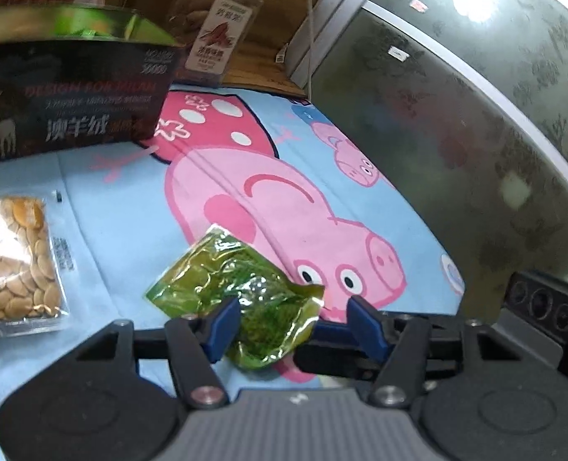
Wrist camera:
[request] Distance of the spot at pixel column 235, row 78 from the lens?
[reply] 43.0 cm
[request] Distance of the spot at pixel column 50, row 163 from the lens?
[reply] 16.3 cm
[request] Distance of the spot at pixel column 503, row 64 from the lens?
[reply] 38.0 cm
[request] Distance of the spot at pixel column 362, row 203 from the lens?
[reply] 36.3 cm
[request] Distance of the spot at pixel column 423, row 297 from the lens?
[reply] 30.6 cm
